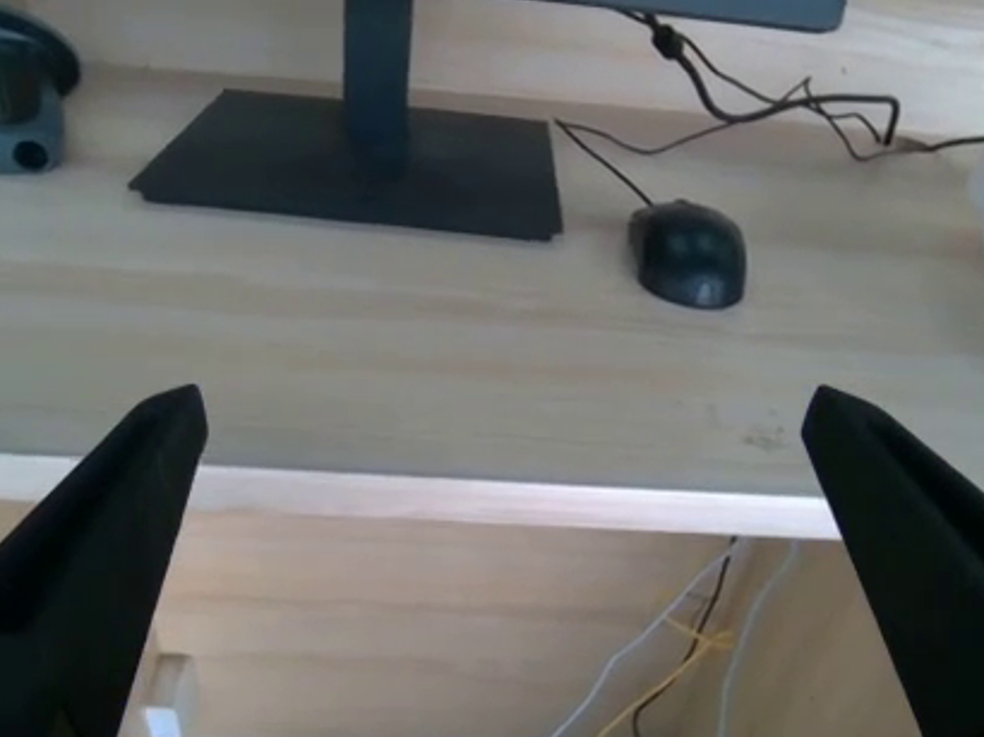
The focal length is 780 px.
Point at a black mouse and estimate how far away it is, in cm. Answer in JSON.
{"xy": [685, 236], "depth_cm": 35.4}
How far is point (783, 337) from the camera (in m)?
0.332
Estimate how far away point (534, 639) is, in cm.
95.2
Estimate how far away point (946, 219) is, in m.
0.474
